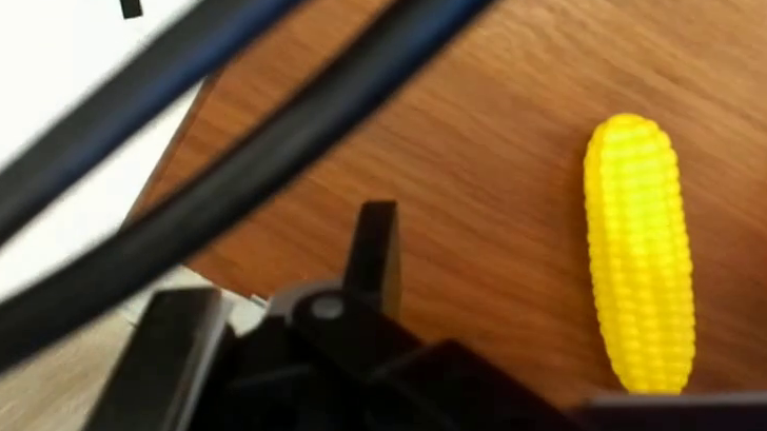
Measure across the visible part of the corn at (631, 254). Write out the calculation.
True size ~ 3.0 cm
Edge pixels: (589, 258), (690, 250)
Size in pixels = sqrt((690 - 589)**2 + (258 - 250)**2) = 101 px
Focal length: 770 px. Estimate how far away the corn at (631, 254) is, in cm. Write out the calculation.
Distance from the camera = focal length * true size / size in pixels = 770 * 3.0 / 101 = 22.9 cm
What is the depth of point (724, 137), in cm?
25.4
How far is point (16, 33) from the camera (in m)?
1.020
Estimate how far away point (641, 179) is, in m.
0.229
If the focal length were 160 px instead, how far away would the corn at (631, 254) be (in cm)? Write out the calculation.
Distance from the camera = focal length * true size / size in pixels = 160 * 3.0 / 101 = 4.8 cm
